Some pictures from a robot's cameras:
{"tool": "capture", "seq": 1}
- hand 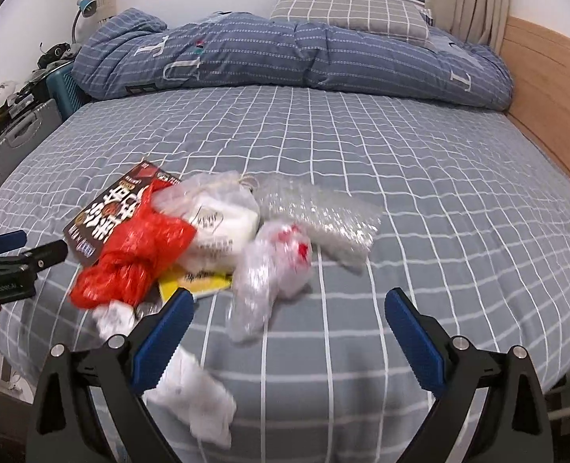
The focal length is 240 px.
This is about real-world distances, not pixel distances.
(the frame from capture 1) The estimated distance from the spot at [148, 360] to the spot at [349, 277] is 193 mm.
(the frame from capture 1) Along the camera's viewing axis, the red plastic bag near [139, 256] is 172 mm out.
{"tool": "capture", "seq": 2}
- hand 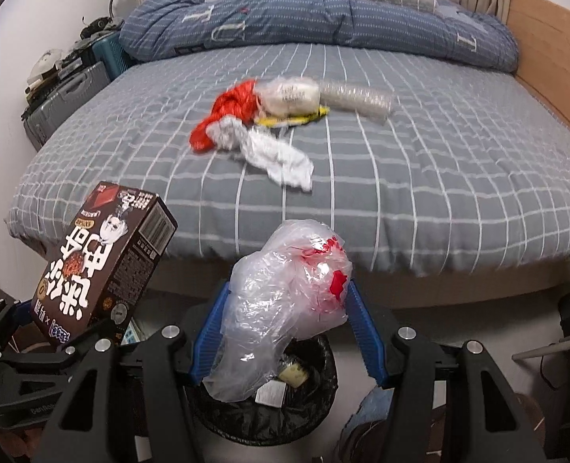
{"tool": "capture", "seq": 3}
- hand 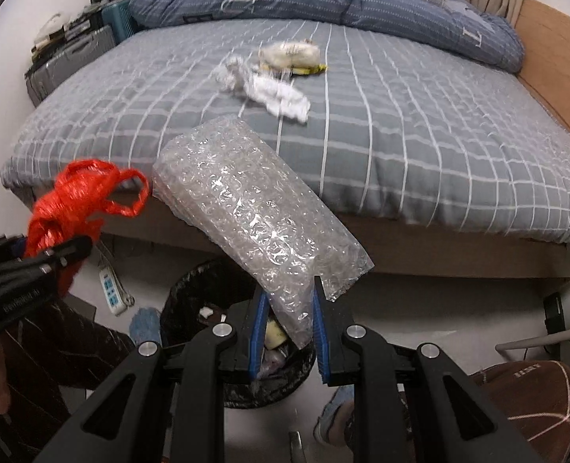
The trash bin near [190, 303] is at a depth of 447 mm.
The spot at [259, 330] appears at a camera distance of 80 mm.
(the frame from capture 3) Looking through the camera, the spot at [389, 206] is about 252 mm away.
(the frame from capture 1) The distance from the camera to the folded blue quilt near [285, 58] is 581 mm.
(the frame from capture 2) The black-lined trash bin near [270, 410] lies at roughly 478 mm from the camera.
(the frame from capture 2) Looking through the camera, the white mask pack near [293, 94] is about 320 mm away.
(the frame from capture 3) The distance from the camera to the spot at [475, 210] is 233 mm.
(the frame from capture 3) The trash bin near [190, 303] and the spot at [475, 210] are 504 mm apart.
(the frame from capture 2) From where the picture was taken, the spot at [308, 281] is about 105 mm away.
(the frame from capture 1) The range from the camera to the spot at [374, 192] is 312 mm.
